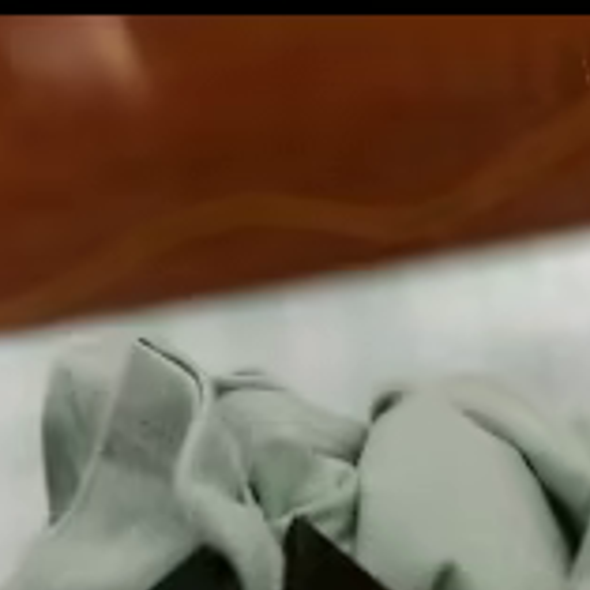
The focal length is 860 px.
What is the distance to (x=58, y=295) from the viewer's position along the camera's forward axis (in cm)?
57.1

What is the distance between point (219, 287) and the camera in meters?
0.56

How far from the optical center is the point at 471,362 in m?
0.50

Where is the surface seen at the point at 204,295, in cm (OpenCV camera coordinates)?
(-5.9, 0.0, 55.9)

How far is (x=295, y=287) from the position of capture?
0.55m

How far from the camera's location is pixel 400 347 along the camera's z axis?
1.691 ft

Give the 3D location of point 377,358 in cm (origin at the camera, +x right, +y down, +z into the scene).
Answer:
(4.9, 3.8, 51.6)

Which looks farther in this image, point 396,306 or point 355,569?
point 396,306

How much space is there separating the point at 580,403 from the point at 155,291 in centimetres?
26.9

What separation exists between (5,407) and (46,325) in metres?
0.06

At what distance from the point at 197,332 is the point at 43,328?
0.11 metres

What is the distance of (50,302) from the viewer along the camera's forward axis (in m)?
0.57

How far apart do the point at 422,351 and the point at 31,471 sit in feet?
0.84

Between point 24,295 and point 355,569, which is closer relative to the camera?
point 355,569

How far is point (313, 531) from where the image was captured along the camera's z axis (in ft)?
0.60

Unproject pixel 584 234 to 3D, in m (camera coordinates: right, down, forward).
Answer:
(0.170, -0.035, 0.521)

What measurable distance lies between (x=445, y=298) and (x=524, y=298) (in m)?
0.04

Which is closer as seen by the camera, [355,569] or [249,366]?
[355,569]

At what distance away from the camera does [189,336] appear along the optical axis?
1.798 ft

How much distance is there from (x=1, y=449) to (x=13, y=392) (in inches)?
1.49

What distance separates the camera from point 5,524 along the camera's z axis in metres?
0.53
